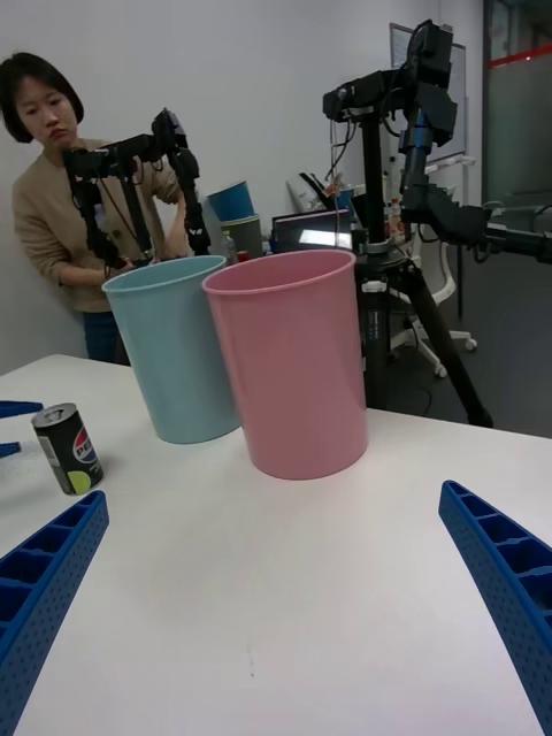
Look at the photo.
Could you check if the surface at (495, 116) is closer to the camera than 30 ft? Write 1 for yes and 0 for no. 1
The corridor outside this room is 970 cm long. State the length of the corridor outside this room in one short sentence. The corridor is 970 cm long.
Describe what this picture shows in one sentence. A white table holds two plastic bins and a Pepsi can between blue gripper fingers, with a person and black robot arms in the background.
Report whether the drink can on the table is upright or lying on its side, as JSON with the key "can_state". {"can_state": "upright"}
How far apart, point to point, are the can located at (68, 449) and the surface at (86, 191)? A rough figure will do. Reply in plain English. Straight-line distance, the can located at (68, 449) to the surface at (86, 191): 3 ft.
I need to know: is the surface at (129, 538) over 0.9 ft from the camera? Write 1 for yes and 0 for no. 1
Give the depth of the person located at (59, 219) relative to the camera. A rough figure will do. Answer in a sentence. The z-distance from the camera to the person located at (59, 219) is 5 ft.
